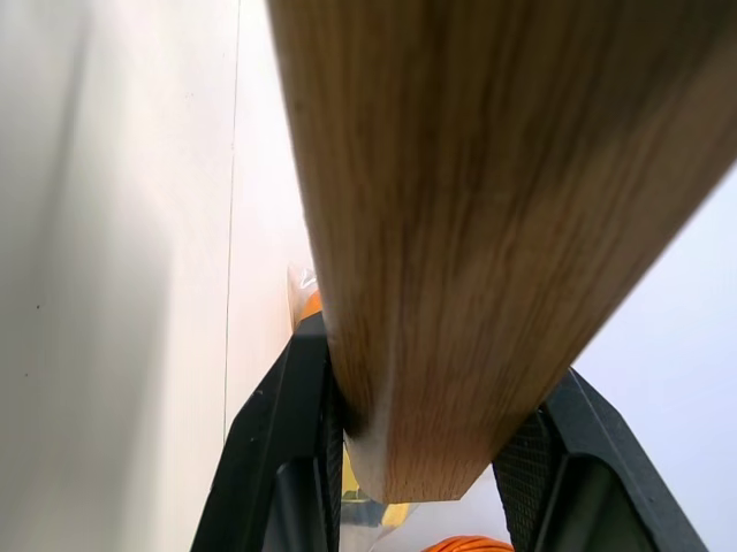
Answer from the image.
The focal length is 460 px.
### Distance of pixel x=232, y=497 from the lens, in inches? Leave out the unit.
2.3

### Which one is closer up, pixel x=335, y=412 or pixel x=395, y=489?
pixel x=335, y=412

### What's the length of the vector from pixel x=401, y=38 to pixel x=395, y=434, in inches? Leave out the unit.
2.2

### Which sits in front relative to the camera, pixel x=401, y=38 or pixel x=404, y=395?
pixel x=401, y=38

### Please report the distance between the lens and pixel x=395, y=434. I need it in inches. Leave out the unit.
2.8

